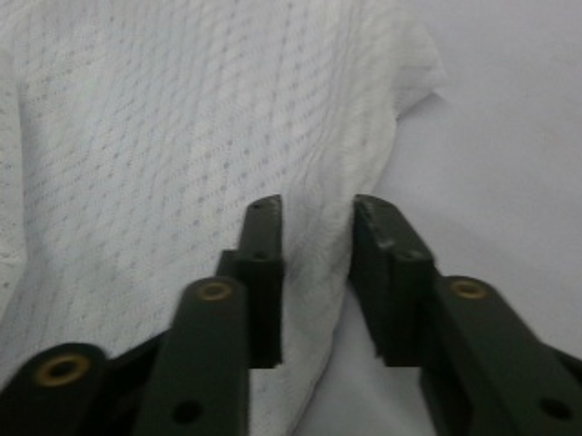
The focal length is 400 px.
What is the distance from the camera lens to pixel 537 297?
0.339 ft

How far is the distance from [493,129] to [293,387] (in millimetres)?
96

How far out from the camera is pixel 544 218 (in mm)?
110

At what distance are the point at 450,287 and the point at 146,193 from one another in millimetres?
92

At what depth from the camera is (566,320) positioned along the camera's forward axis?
100 mm

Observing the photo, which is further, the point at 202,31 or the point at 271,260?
the point at 202,31

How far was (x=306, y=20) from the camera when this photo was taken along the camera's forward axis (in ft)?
0.45

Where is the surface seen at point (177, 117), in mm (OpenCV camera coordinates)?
(-38, -34, 133)

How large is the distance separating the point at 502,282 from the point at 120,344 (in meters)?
0.10

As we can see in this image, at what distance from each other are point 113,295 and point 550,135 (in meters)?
0.13

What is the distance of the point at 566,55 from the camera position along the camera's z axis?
12.5 centimetres

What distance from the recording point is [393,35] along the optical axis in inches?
4.23

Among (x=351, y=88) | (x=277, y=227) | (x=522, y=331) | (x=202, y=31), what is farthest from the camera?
(x=202, y=31)

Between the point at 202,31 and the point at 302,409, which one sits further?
the point at 202,31

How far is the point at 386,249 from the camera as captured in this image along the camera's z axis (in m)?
0.07

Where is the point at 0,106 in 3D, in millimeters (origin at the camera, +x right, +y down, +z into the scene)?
(-109, -42, 149)

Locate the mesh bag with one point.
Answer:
(137,137)

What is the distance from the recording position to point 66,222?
0.12 metres
